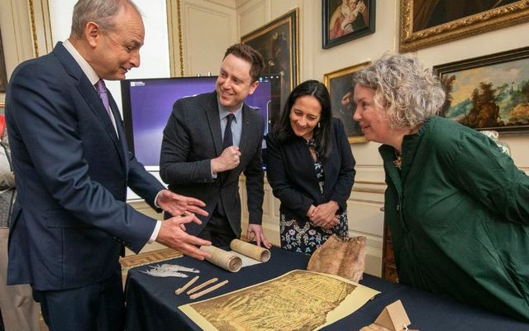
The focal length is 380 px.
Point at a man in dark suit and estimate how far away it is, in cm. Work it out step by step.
Pixel: (219, 150)
Edge pixels: (214, 244), (227, 49)
Size in the image = sqrt((227 - 214)^2 + (244 - 49)^2) = 195 px
True size ≈ 89.5 cm
Depth = focal length * true size / size in the image = 380 * 89.5 / 195 = 174.4 cm
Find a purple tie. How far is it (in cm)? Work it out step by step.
Pixel: (105, 99)
Edge pixels: (98, 80), (116, 131)
Size in the image = sqrt((116 - 98)^2 + (131 - 80)^2) = 54 px
True size ≈ 19.0 cm
Depth = focal length * true size / size in the image = 380 * 19.0 / 54 = 133.7 cm
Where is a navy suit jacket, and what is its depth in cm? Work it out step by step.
Pixel: (69, 179)
Edge pixels: (55, 46), (82, 285)
Size in the image = sqrt((82 - 55)^2 + (285 - 46)^2) = 241 px
True size ≈ 74.3 cm
Depth = focal length * true size / size in the image = 380 * 74.3 / 241 = 117.2 cm
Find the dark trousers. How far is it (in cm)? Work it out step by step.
Pixel: (218, 229)
Edge pixels: (219, 202), (220, 247)
Size in the image = sqrt((220 - 219)^2 + (247 - 202)^2) = 45 px
True size ≈ 20.8 cm
Depth = focal length * true size / size in the image = 380 * 20.8 / 45 = 175.6 cm
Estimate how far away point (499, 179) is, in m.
1.101
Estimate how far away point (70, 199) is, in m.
1.118
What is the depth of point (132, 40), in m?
1.241
